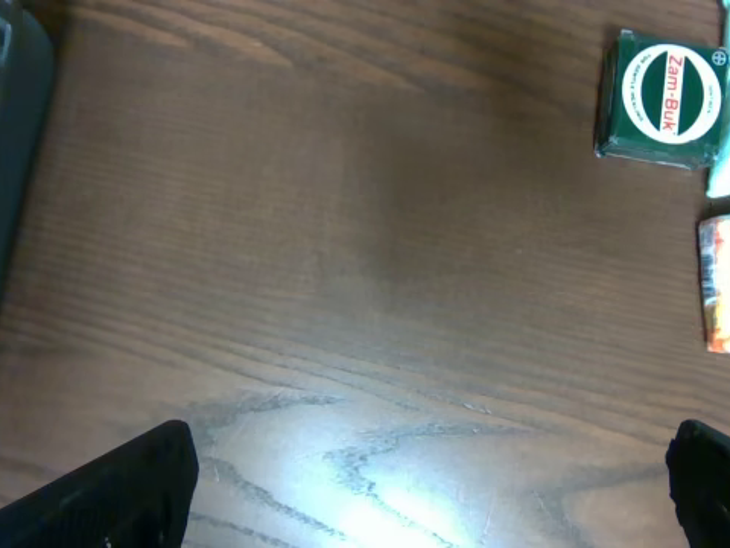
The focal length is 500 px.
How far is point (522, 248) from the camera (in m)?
0.284
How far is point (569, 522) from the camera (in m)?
0.274
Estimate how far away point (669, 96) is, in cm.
26.5
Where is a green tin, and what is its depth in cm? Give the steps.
Location: (662, 93)
Endpoints: (600, 91), (721, 107)
Apparent span = √((721 − 600)² + (107 − 91)²) = 122 px
True span ≈ 6.4 cm
Depth = focal length × true span / apparent span = 500 × 6.4 / 122 = 26.2 cm
